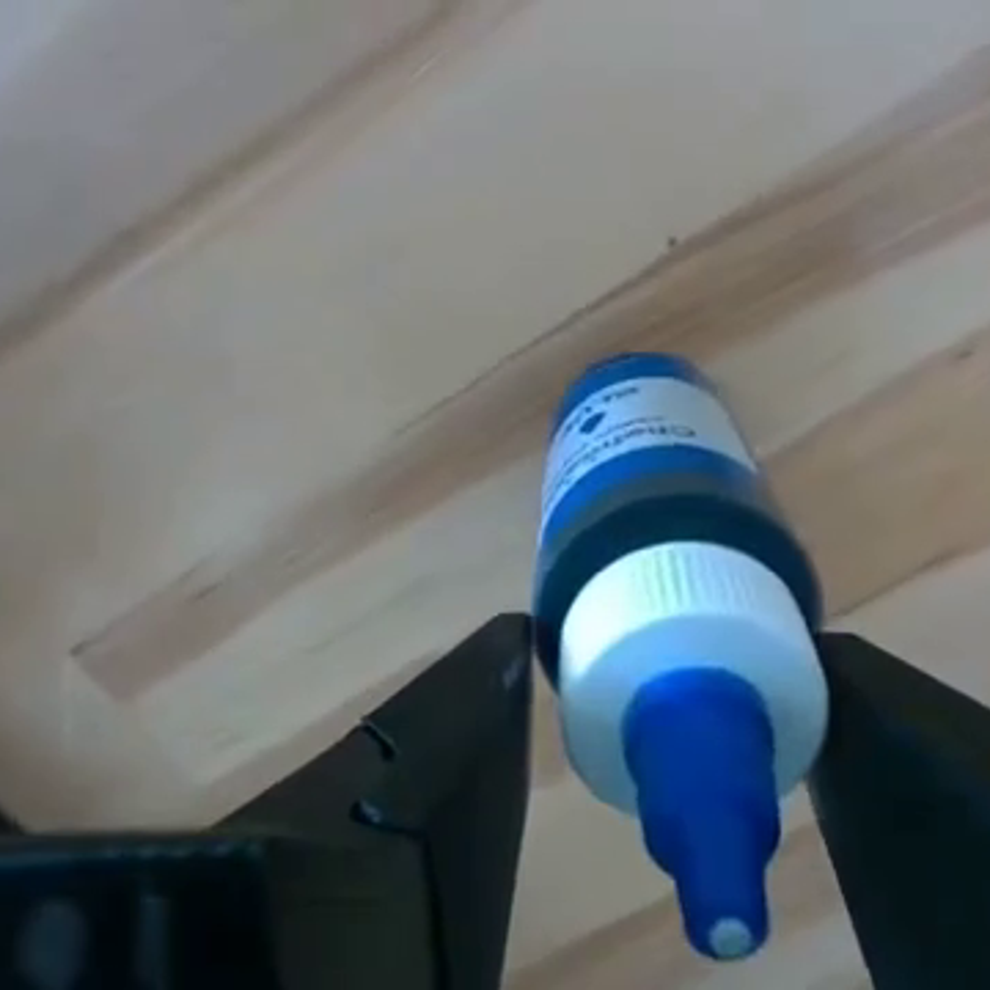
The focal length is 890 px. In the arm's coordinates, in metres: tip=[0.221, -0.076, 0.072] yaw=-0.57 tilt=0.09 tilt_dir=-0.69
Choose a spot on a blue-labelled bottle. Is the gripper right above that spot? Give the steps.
Blue-labelled bottle: at (680, 606)
Going straight down, the gripper lands at: (675, 659)
Gap right in the picture ≈ -0.003 m
Gap up in the picture ≈ 0.018 m
Picture right, in the arm's axes = (cos(yaw), sin(yaw)) = (cos(-0.57), sin(-0.57)) = (0.842, -0.540)
Picture up, in the arm's axes = (-sin(yaw), cos(yaw)) = (0.540, 0.842)
Move = gap right × picture right + gap up × picture up = -0.003 × (0.842, -0.540) + 0.018 × (0.540, 0.842) = (0.007, 0.017) m
Goal = tip + move = (0.221, -0.076) + (0.007, 0.017) = (0.228, -0.059) m
Distance to move = √(0.007² + 0.017²) = 0.018 m
Lined up (within 0.02 m)? 0.018 < 0.02, so yes
